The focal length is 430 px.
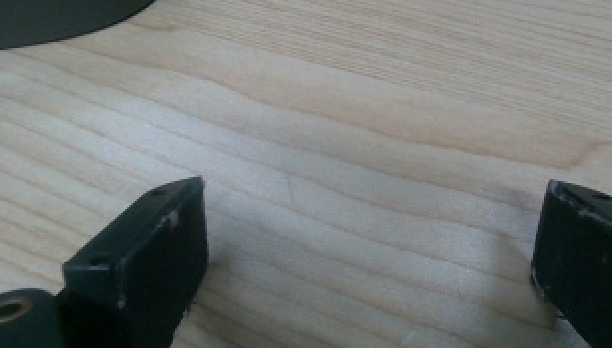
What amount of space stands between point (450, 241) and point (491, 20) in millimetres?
81

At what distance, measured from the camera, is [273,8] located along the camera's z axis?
146 millimetres

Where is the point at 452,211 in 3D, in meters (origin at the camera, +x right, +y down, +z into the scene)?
(0.037, 0.010, 0.107)

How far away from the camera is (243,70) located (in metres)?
0.13

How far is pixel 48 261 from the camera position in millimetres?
105

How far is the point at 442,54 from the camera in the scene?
13.4 centimetres

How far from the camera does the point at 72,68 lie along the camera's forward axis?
13.6cm

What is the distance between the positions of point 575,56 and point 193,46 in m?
0.12

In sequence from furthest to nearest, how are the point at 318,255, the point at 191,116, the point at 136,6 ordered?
the point at 136,6, the point at 191,116, the point at 318,255

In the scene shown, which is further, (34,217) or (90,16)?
(90,16)

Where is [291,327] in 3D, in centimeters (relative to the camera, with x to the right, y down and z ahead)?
(-0.3, 3.4, 9.5)

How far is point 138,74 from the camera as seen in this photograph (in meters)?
0.13

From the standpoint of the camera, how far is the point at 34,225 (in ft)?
0.36

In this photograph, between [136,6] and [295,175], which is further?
[136,6]

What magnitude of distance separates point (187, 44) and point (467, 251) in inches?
4.09

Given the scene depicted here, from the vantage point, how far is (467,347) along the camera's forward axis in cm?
9.2

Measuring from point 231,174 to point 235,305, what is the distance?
0.113 ft

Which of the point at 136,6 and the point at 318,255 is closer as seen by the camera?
the point at 318,255

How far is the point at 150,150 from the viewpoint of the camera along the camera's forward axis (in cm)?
12.0

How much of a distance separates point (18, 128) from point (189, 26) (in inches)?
2.30

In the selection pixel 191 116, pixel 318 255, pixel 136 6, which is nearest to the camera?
pixel 318 255

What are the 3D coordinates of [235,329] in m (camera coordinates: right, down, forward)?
(-0.016, 0.034, 0.096)
